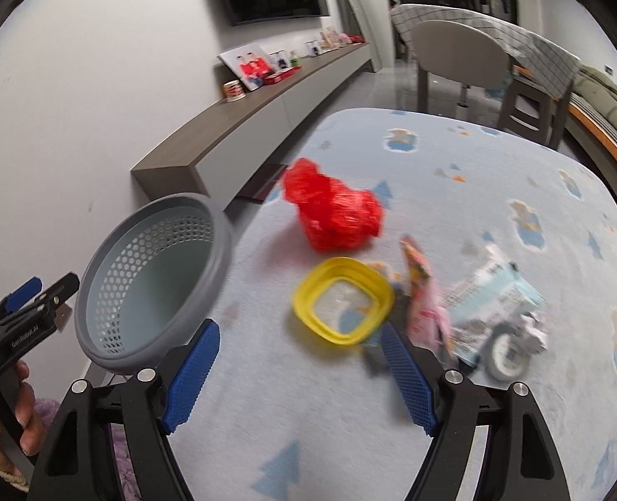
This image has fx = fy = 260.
At what distance from the camera does the surface at (325, 476) appear, in mm? Reply in plain English.
The surface at (325, 476) sits 128 mm from the camera.
How much distance separates the camera from the surface at (169, 299), in mm? Reply in plain English.
Seen from the camera, the surface at (169, 299) lies at a depth of 446 mm.
How far is the surface at (219, 266) from where the picture was taken, in mm? Reply in plain English.
The depth of the surface at (219, 266) is 245 mm.
Roughly how far is the surface at (278, 56) from the surface at (121, 223) in the actual scene, in mm? Reply in plain English.
Taking depth into account, the surface at (278, 56) and the surface at (121, 223) are 1285 mm apart.
Given 140 mm, is the surface at (121, 223) nearer the camera than that? Return a boolean.
false
Pick the nearer of the surface at (277, 443) and the surface at (371, 76). Reply in plain English.
From the camera's viewpoint, the closer of the surface at (277, 443) and the surface at (371, 76) is the surface at (277, 443).
How far is the surface at (278, 56) from me, looking through this camera, in mm? Reply in plain English.
The camera sees the surface at (278, 56) at a depth of 1094 mm.
